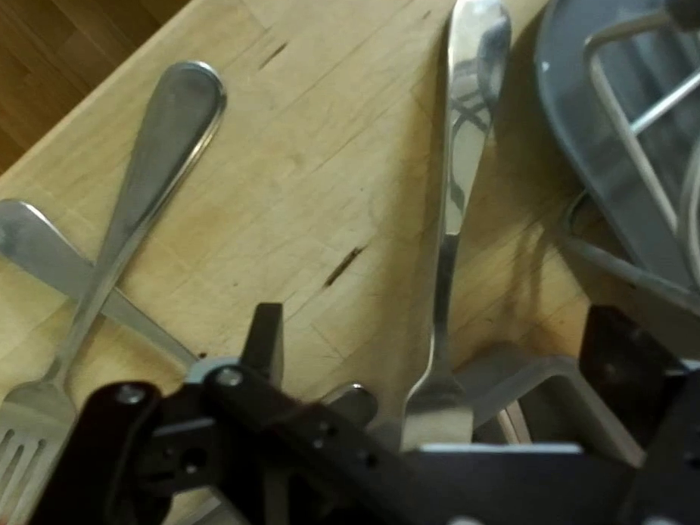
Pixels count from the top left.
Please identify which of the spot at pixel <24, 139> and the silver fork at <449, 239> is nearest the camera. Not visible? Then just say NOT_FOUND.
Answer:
The silver fork at <449, 239>.
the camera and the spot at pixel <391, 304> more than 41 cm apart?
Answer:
No.
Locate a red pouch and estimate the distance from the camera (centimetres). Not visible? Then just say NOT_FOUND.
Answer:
NOT_FOUND
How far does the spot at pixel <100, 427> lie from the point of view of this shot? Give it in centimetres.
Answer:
9.6 cm.
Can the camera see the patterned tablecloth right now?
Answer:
No.
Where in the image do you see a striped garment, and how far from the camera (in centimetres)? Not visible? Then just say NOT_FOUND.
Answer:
NOT_FOUND
